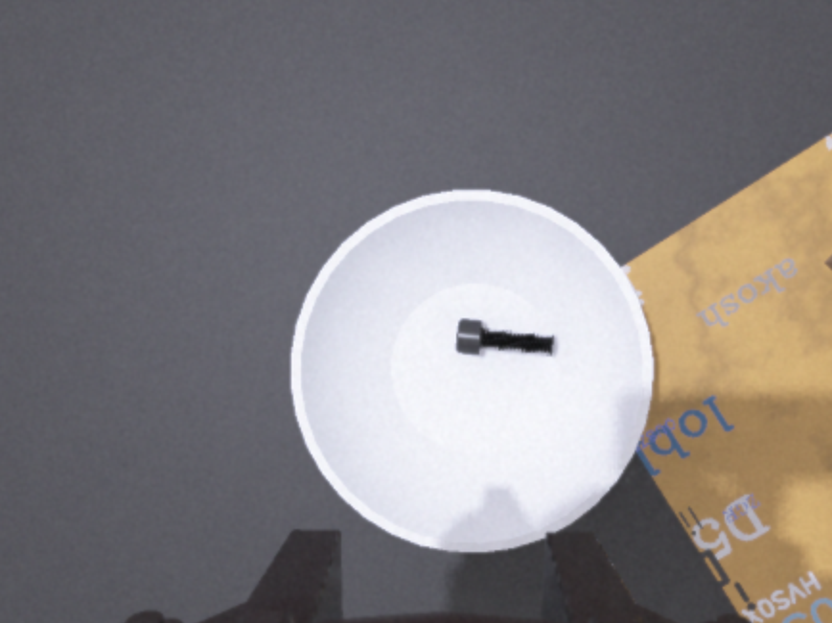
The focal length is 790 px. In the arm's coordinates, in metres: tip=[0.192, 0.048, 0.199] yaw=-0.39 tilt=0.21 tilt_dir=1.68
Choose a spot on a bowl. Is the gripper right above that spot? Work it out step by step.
Bowl: at (470, 415)
Spot straight below the gripper: (485, 457)
Gap right in the image ≈ -0.006 m
Gap up in the image ≈ 0.015 m
Image right, in the arm's axes = (cos(yaw), sin(yaw)) = (cos(-0.39), sin(-0.39)) = (0.925, -0.380)
Image up, in the arm's axes = (-sin(yaw), cos(yaw)) = (0.380, 0.925)
Move = gap right · image right + gap up · image up = -0.006 · (0.925, -0.380) + 0.015 · (0.380, 0.925) = (0.000, 0.016) m
Target = tip + move = (0.192, 0.048) + (0.000, 0.016) = (0.192, 0.064) m
Distance to move = √(0.000² + 0.016²) = 0.016 m
Lined up (within 0.02 m)? 0.016 < 0.02, so yes
